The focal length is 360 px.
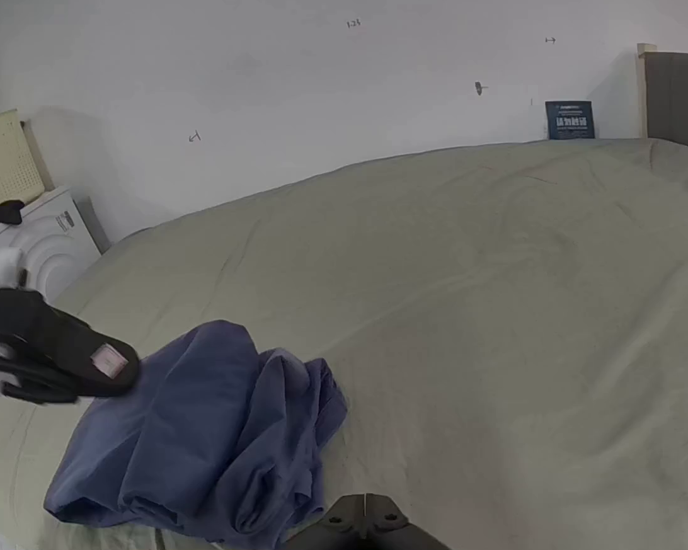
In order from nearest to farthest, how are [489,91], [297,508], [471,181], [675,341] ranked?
[297,508] → [675,341] → [471,181] → [489,91]

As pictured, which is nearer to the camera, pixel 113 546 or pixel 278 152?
pixel 113 546

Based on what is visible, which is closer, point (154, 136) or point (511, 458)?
point (511, 458)

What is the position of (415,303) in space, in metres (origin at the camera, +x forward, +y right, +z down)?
(0.354, 0.072, 0.028)

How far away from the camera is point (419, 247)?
462 millimetres

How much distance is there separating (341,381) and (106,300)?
0.667m

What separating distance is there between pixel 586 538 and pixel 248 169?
1.338 metres

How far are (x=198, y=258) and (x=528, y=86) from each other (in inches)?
43.43

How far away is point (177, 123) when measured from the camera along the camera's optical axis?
119.7 centimetres

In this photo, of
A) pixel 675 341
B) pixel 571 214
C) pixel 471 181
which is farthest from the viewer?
pixel 471 181

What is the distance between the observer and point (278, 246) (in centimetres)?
60.2

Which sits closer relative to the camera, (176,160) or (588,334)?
(588,334)

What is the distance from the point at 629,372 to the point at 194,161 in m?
1.407

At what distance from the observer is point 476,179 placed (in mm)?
675

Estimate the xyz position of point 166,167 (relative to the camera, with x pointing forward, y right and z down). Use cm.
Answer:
(128.4, -69.3, -44.8)

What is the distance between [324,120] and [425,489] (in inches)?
45.99

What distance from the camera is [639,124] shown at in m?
0.941

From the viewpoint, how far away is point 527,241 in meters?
0.407

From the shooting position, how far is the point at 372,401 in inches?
10.19

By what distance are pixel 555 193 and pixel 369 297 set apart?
15.09 inches

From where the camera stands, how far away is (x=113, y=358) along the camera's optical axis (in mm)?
190

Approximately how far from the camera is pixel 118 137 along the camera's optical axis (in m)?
1.236

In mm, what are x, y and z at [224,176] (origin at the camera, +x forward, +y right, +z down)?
(1280, -442, -381)
